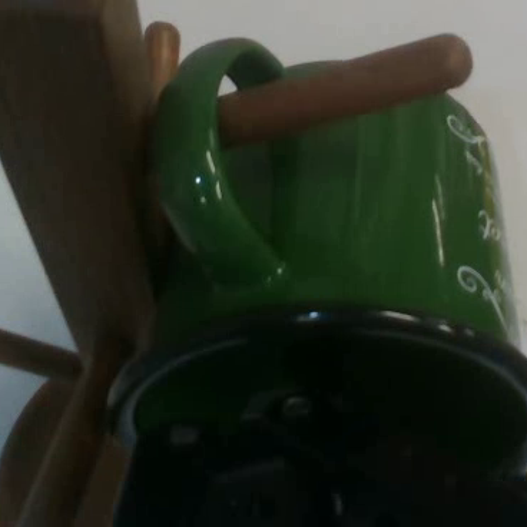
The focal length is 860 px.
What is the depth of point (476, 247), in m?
0.173
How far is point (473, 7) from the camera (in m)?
0.592
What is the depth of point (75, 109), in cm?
13.7
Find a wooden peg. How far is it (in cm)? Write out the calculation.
Pixel: (345, 90)
Opposite edges: (220, 120), (470, 52)
Size in the image = √((470 - 220)² + (120 - 52)²) = 259 px
Actual size ≈ 4.5 cm
Depth = focal length × actual size / size in the image = 860 × 4.5 / 259 = 14.9 cm
